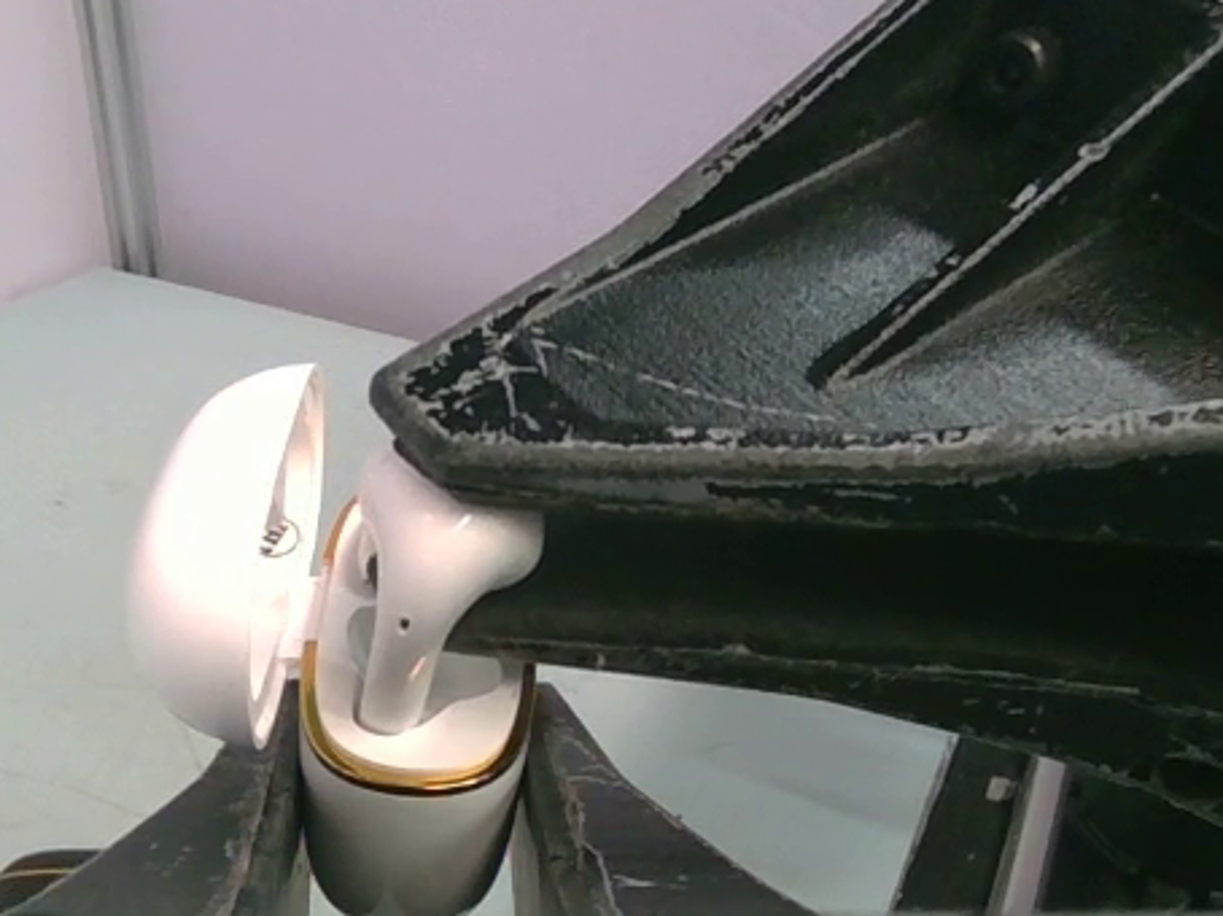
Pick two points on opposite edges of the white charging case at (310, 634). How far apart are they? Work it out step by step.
Real size: about 5.3 cm
Edges: (175, 444), (489, 885)
Apparent size = sqrt((489 - 175)^2 + (885 - 444)^2) = 541 px
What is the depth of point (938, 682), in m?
0.10
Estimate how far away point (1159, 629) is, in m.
0.10
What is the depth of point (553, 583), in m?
0.10
